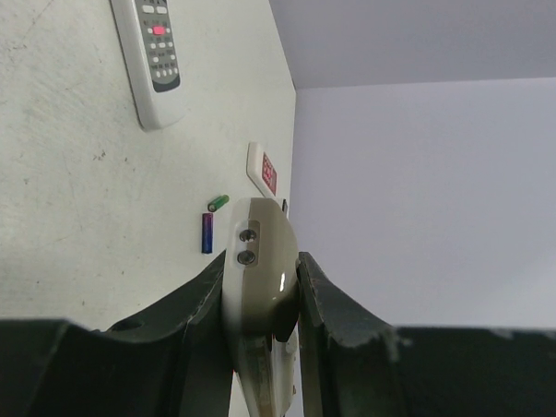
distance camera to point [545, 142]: 79 centimeters
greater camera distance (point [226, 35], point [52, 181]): point [226, 35]
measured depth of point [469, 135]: 83 centimeters
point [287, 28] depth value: 74 centimeters
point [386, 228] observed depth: 82 centimeters
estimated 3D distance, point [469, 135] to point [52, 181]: 86 centimeters
